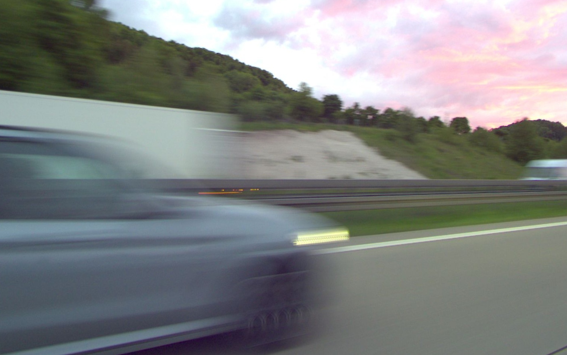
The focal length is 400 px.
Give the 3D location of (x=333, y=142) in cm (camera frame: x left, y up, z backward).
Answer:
(-739, 510, -6039)

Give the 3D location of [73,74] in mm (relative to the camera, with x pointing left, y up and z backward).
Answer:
(22745, 10680, -40640)

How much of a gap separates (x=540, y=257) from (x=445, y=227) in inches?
129

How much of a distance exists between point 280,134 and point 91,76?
25771mm

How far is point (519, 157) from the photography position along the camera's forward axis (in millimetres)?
80829

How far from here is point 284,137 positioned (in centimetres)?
5606

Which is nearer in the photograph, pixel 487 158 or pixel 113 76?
pixel 113 76

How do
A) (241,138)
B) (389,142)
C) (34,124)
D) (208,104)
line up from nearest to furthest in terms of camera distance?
(34,124) → (241,138) → (208,104) → (389,142)

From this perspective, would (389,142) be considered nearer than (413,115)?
Yes

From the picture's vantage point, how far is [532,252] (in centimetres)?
785

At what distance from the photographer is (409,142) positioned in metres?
69.6

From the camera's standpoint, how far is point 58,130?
13.3 m

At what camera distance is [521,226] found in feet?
37.4

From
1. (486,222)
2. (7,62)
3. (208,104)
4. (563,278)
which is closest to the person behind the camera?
(563,278)

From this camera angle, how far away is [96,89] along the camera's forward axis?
4320 centimetres

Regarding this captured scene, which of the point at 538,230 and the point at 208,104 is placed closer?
the point at 538,230

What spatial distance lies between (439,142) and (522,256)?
74.2 metres

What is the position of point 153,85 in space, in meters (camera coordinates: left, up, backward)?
(17.56, 12.03, -51.84)

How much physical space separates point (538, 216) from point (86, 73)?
44425 mm

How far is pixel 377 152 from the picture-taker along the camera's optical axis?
60552 millimetres

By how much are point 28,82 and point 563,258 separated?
43.6 metres

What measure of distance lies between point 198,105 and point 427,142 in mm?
44505

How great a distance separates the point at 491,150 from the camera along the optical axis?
8333 cm
